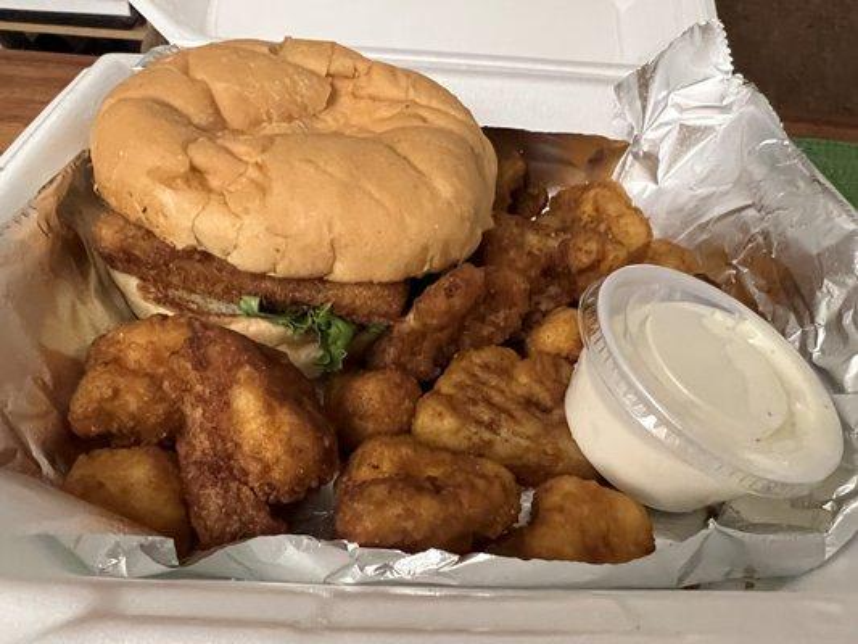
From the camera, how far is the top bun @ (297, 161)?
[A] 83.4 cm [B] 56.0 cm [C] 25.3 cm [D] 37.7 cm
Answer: [D] 37.7 cm
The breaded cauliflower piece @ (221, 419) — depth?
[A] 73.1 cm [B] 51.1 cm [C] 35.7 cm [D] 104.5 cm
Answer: [C] 35.7 cm
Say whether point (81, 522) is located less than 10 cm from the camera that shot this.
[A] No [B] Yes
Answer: [A] No
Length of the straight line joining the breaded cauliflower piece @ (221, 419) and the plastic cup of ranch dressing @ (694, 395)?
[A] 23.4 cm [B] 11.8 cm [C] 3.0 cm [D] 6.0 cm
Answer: [B] 11.8 cm
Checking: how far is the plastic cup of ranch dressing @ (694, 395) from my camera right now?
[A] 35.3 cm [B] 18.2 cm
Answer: [A] 35.3 cm
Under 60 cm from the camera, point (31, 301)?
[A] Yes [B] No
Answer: [A] Yes
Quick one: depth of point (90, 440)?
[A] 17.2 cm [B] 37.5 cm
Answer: [B] 37.5 cm
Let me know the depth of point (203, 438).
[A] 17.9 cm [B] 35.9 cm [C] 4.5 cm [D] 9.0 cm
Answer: [B] 35.9 cm
